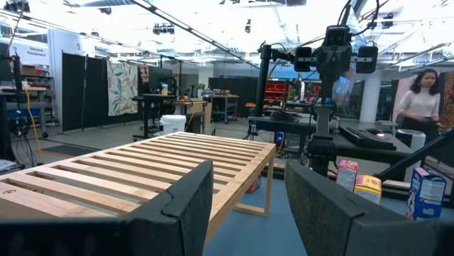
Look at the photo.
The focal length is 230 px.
> the depth at the yellow box at (367, 185)? Report lengths in inches.
About 16.1 inches
> To aim straight at the yellow box at (367, 185), how far up or down in the gripper frame should the gripper travel? Report lengths in inches.
Down 7.0 inches
> Is the yellow box at (367, 185) right of the gripper or left of it?
Right
